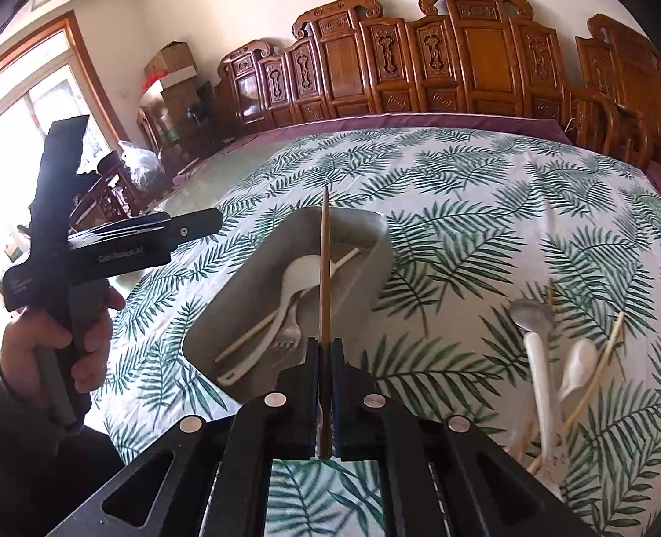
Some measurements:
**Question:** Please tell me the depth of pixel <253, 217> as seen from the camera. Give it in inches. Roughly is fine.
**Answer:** 17 in

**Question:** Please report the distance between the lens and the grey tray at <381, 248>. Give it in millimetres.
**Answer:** 229 mm

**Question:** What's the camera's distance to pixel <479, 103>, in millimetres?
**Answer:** 862 mm

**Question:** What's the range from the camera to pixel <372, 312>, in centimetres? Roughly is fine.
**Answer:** 24 cm

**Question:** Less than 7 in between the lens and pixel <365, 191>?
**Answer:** no

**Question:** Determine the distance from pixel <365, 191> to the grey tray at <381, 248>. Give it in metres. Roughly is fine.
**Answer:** 0.20 m

